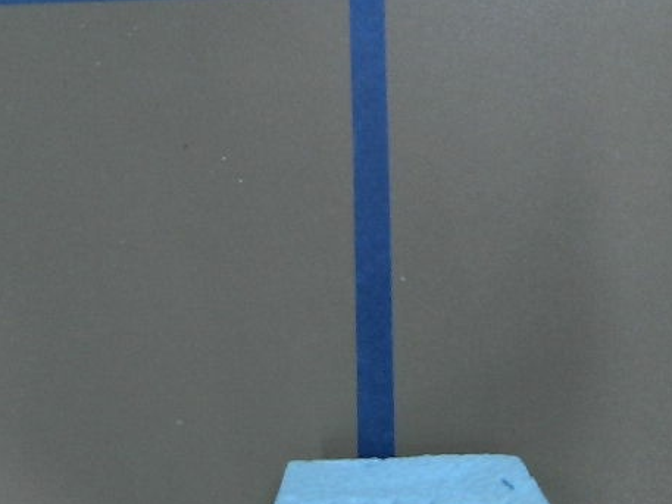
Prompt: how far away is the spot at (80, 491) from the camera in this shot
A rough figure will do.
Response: It's about 0.19 m away.

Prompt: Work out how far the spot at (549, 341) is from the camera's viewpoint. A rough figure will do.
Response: Around 0.18 m.

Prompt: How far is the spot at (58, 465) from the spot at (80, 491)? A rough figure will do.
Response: Looks like 0.01 m.

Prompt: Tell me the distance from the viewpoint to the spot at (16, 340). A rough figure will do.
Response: Close to 0.19 m.

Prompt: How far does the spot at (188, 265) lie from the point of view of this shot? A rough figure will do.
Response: 0.19 m from the camera.

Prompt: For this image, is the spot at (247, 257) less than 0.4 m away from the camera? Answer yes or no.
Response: Yes.

